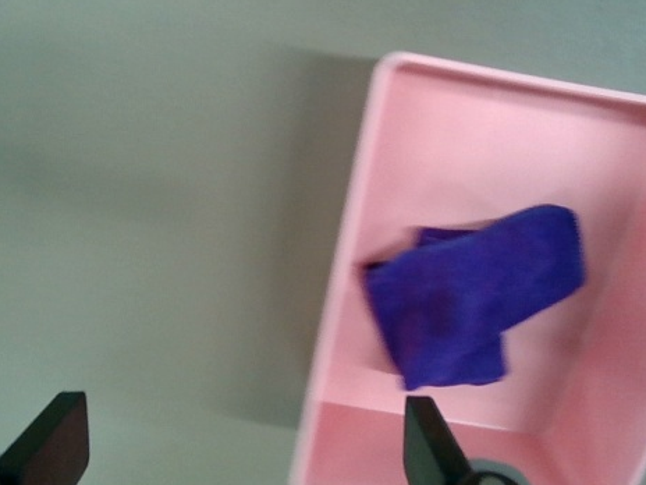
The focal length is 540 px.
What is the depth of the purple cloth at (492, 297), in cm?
42.6
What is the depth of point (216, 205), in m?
0.434
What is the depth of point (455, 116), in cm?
40.3
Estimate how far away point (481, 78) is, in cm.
37.1
